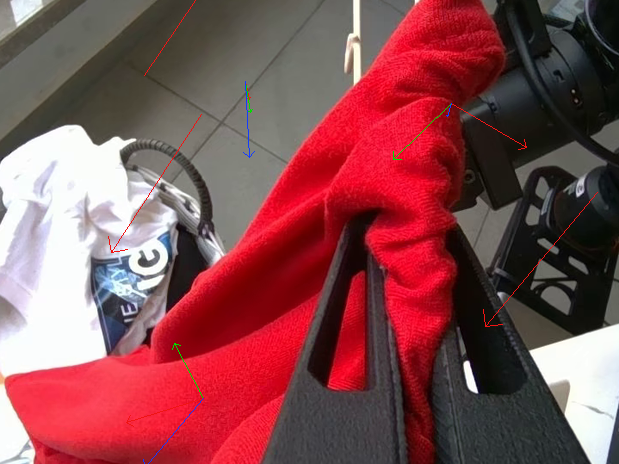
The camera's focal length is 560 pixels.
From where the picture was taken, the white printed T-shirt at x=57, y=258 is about 25.4 inches away.
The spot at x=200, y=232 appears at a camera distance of 27.8 inches.
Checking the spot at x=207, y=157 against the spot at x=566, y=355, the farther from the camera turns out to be the spot at x=207, y=157.
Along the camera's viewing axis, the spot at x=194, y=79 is 47.8 inches out.
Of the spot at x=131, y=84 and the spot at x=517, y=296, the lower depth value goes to the spot at x=517, y=296.
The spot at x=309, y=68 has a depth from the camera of 51.9 inches.
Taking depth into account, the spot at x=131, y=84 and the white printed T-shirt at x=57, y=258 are 24.3 inches apart.
